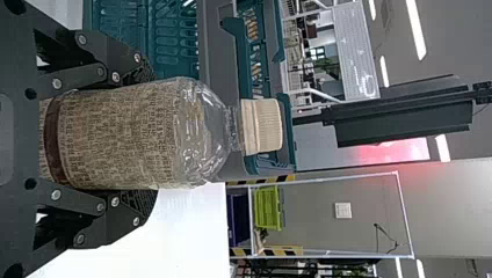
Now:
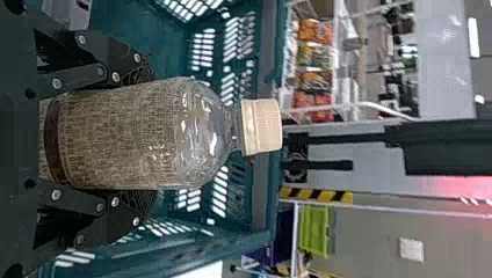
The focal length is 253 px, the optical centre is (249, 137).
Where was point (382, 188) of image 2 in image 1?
[317, 164]
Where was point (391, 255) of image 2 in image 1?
[329, 217]
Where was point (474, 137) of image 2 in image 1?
[382, 111]
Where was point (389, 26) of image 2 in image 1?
[299, 30]
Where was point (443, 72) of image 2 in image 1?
[358, 64]
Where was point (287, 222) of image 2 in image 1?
[242, 206]
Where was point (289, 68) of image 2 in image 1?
hidden
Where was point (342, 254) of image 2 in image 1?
[291, 226]
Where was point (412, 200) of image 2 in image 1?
[340, 171]
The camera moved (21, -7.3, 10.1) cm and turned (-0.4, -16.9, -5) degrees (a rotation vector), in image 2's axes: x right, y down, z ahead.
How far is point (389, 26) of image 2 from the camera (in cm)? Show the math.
Same point in image 1: (299, 30)
Lens distortion: small
Corrected for the turn = (299, 30) rotated by (0.4, 16.9, 5) degrees = (395, 24)
Shift in x = 395 - 389 = 6 px, too small to triangulate
Depth ≈ 753.8 cm
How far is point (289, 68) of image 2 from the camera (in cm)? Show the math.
Same point in image 1: hidden, so can't triangulate
Depth ≈ 153.4 cm
